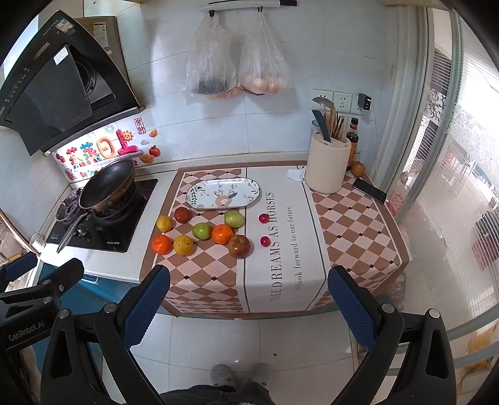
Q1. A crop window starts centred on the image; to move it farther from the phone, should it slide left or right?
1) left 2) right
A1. 1

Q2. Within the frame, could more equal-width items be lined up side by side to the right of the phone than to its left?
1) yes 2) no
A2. 2

